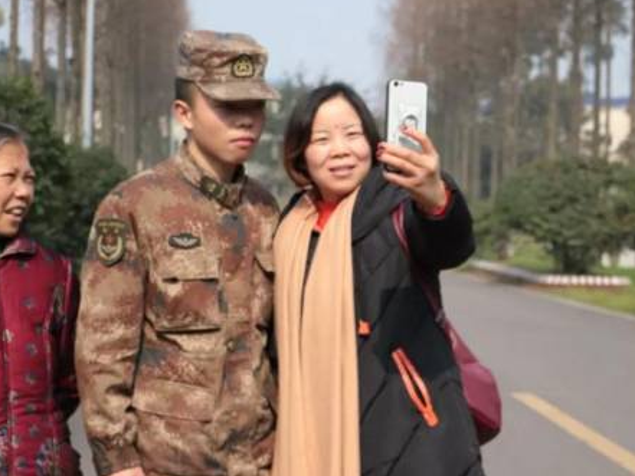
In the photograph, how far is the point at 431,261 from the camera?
307 centimetres

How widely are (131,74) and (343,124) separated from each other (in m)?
47.6

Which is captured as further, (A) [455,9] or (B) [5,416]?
(A) [455,9]

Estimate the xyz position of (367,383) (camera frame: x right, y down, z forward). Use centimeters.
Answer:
(11, 32, 312)

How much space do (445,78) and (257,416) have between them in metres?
54.1

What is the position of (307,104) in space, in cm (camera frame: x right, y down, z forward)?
(-2, -31, 329)

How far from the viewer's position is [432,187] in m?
2.83

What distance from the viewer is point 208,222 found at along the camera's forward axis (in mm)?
3288

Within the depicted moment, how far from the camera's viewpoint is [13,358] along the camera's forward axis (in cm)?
318

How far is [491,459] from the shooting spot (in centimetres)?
824

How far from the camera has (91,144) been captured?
22677 mm

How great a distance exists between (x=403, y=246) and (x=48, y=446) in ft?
3.04

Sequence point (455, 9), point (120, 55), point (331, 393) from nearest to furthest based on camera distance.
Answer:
1. point (331, 393)
2. point (120, 55)
3. point (455, 9)

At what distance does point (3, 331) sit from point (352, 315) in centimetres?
79

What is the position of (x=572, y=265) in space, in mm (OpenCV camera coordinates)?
(4701, 505, 26473)

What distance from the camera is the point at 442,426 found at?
10.2ft

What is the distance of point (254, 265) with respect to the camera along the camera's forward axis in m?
3.34

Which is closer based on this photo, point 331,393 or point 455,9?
point 331,393

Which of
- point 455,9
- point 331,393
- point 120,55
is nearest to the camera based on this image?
point 331,393

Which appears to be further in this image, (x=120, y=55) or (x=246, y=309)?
(x=120, y=55)

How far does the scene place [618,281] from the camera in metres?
25.6

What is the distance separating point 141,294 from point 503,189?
25.2 metres

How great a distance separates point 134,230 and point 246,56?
18.8 inches
